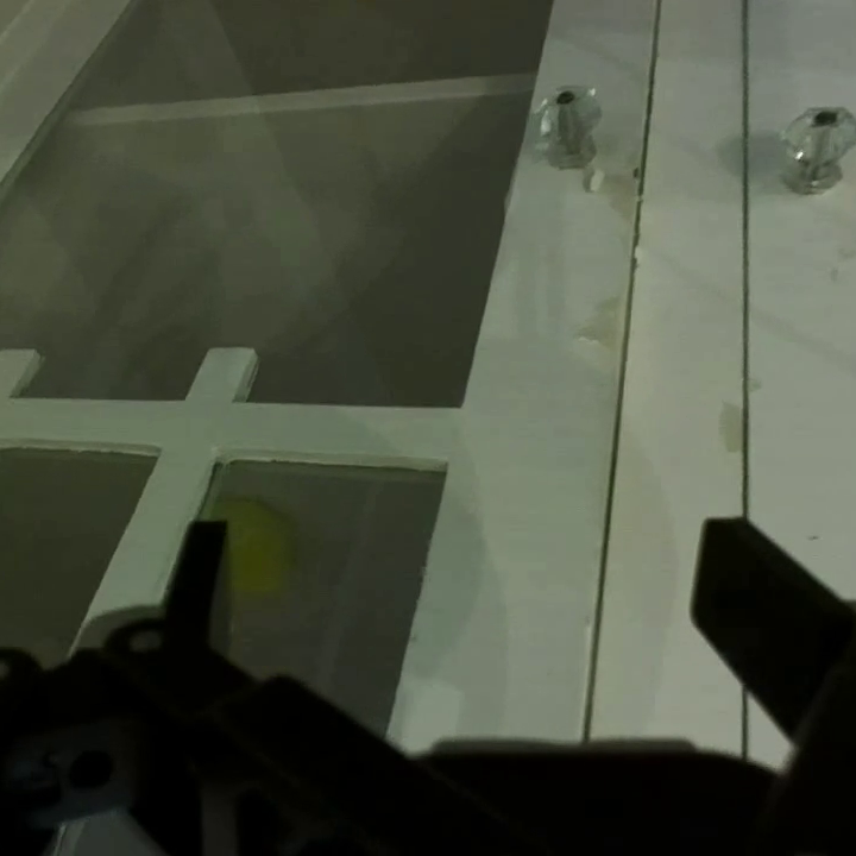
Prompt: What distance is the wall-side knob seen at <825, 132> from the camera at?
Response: about 37.5 centimeters

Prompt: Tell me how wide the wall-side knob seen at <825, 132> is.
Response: about 2.6 centimeters

